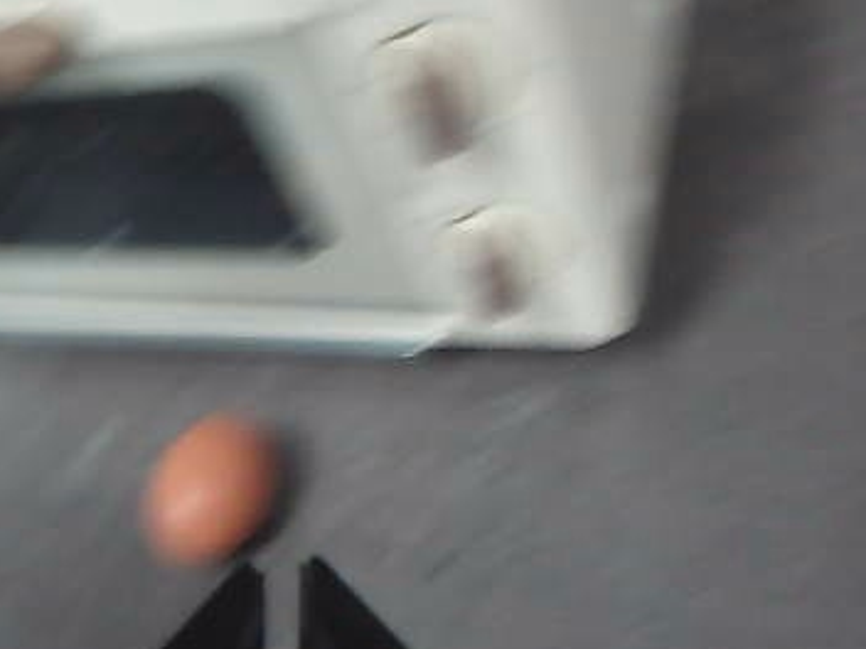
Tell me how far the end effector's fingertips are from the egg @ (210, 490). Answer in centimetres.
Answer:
28.0 centimetres.
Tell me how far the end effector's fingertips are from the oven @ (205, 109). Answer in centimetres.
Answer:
27.2 centimetres.
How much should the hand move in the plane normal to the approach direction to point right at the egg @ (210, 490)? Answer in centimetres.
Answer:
2.4 centimetres left, 12.7 centimetres down.
